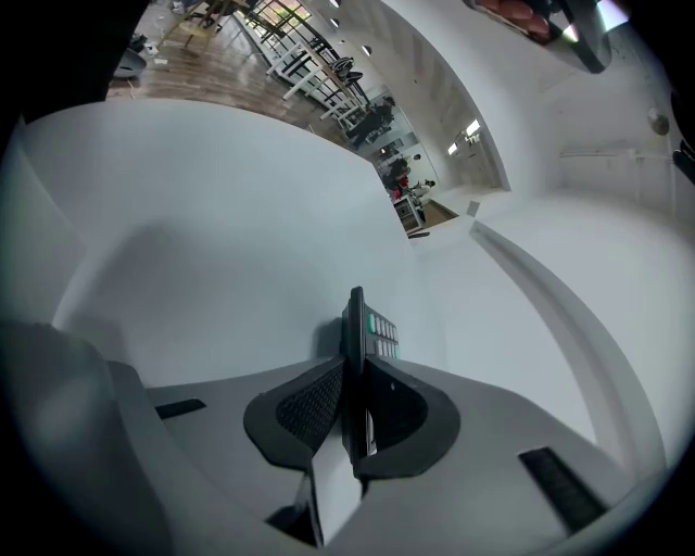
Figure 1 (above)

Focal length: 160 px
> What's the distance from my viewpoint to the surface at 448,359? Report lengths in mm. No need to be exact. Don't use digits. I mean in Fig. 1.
six hundred seventy-six millimetres
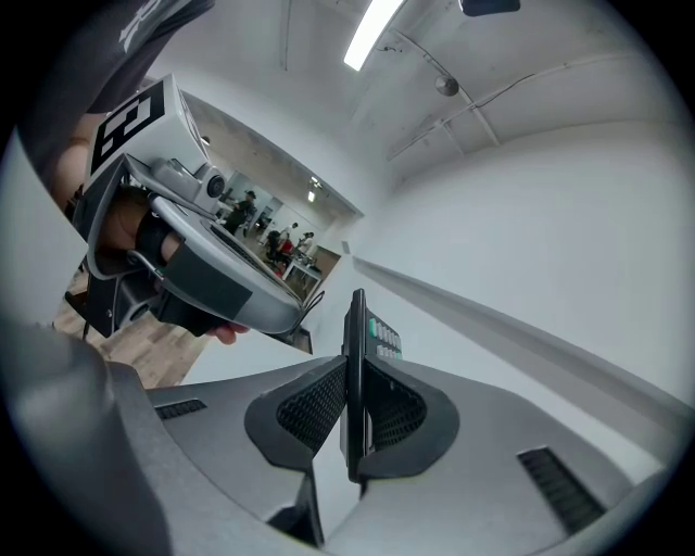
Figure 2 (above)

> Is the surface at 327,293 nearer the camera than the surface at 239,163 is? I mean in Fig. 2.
yes
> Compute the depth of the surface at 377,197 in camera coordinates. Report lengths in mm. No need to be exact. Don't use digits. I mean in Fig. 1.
four hundred sixteen millimetres
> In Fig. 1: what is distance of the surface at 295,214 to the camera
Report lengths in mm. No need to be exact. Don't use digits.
one hundred thirty-five millimetres
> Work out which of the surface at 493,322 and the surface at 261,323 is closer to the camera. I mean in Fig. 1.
the surface at 261,323
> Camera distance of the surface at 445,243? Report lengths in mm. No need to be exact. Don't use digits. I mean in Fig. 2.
eight hundred seventy-six millimetres
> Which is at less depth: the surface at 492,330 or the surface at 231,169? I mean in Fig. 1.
the surface at 231,169
